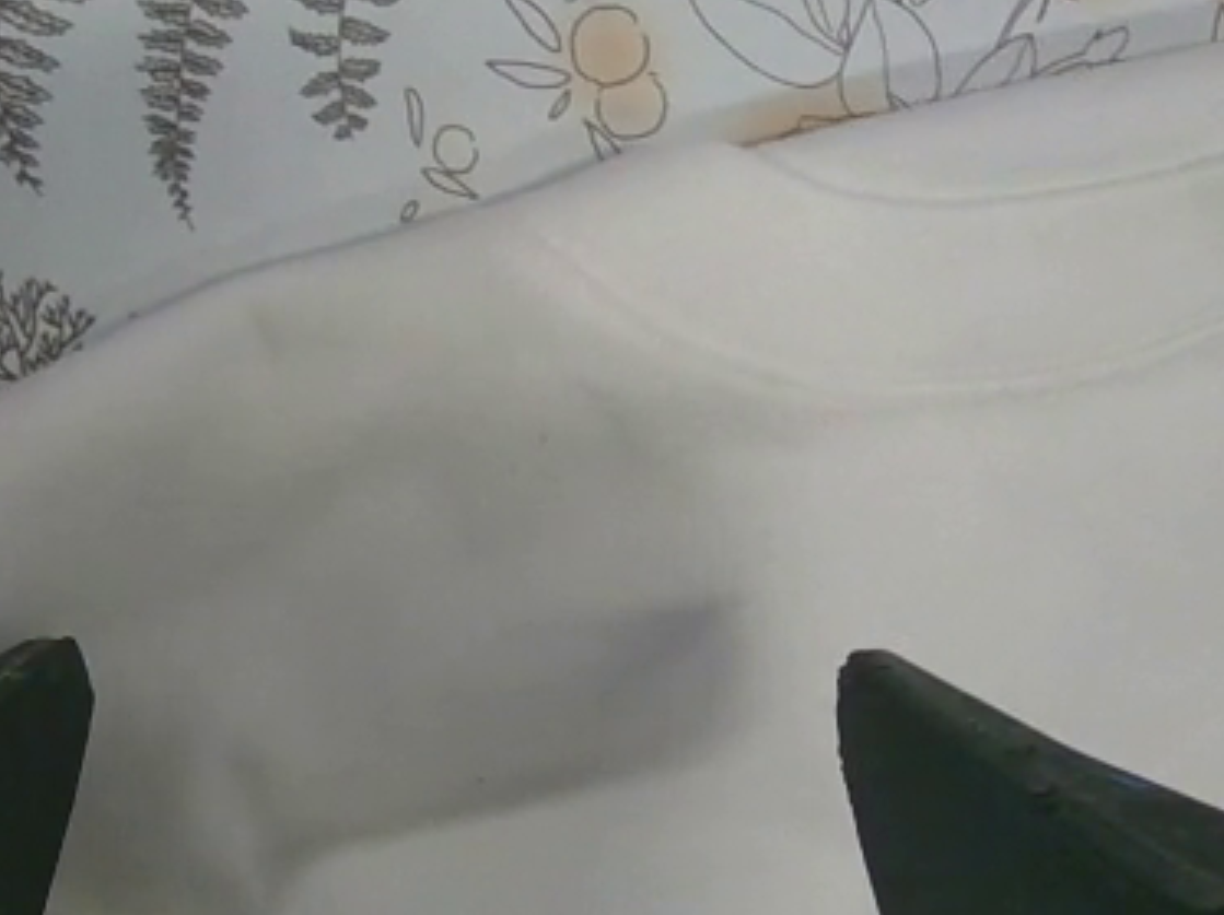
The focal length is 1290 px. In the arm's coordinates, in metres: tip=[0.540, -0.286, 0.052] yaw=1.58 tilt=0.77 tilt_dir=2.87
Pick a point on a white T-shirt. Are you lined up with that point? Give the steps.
White T-shirt: at (470, 542)
Where the gripper would land if lowered vertically: (412, 627)
Offset right in the image ≈ 0.008 m
Offset up in the image ≈ 0.011 m
Image right, in the arm's axes = (cos(yaw), sin(yaw)) = (cos(1.58), sin(1.58)) = (-0.009, 1.000)
Image up, in the arm's axes = (-sin(yaw), cos(yaw)) = (-1.000, -0.009)
Move = offset right × image right + offset up × image up = 0.008 × (-0.009, 1.000) + 0.011 × (-1.000, -0.009) = (-0.011, 0.008) m
Goal = tip + move = (0.540, -0.286) + (-0.011, 0.008) = (0.529, -0.278) m
Length of the move = √((-0.011)² + 0.008²) = 0.014 m
Lined up (within 0.02 m)? 0.014 < 0.02, so yes
